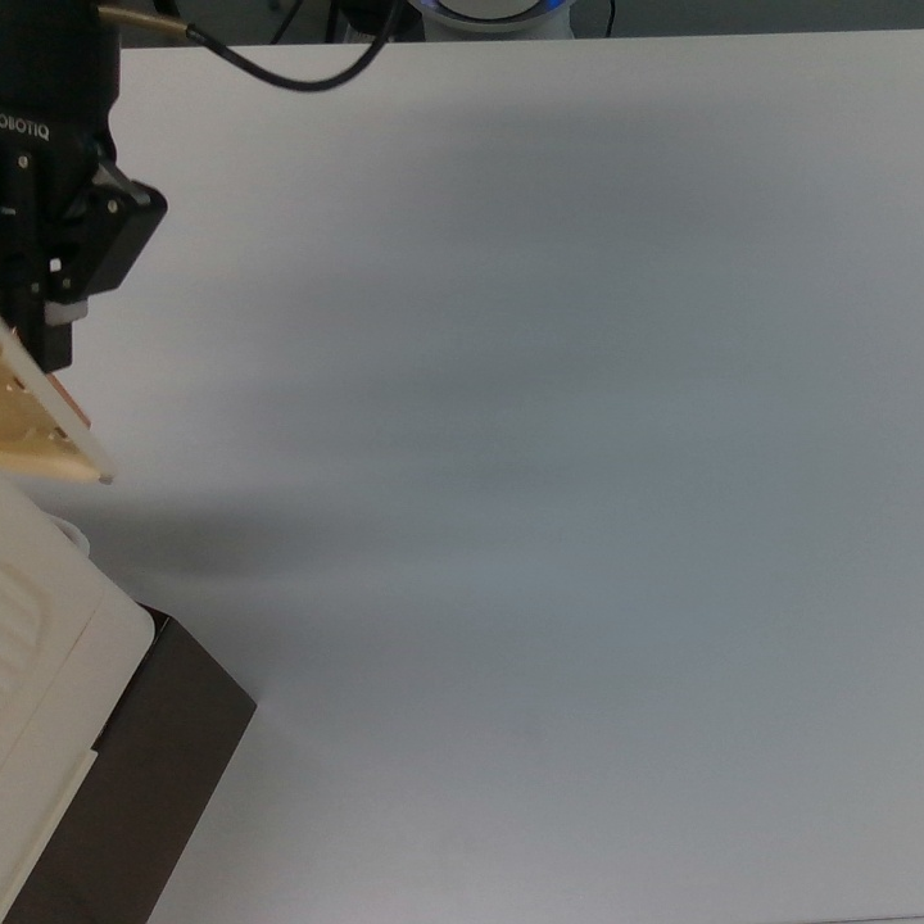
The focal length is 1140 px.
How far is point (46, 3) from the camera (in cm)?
46.6
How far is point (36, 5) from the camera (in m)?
0.46
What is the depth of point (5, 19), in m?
0.46
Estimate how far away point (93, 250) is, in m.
0.51
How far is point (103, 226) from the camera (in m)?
0.50
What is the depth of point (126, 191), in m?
0.50
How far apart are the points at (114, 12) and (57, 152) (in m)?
0.07
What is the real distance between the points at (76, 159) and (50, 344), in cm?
9.3
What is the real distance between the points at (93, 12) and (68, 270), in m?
0.11
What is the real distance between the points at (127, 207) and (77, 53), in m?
0.07
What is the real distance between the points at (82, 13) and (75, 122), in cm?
4.5
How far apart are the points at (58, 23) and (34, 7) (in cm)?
1.1
